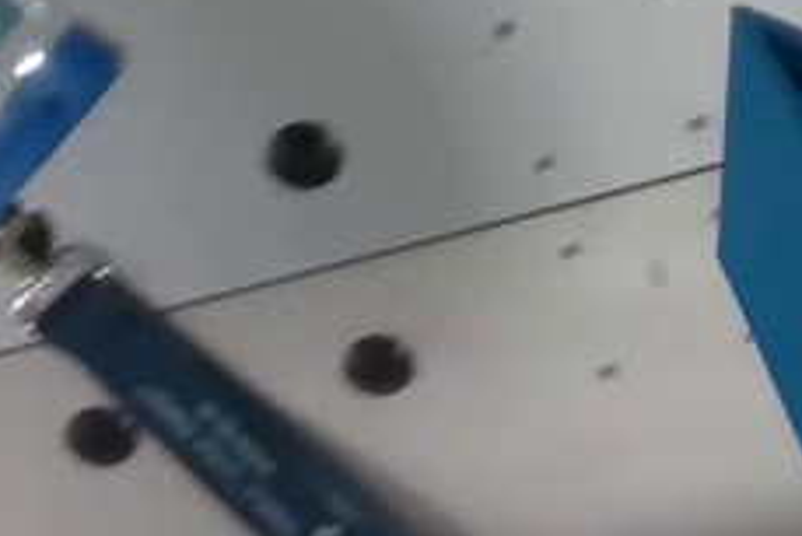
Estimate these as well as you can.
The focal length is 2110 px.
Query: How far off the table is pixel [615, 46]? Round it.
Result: Its height is 0 inches.
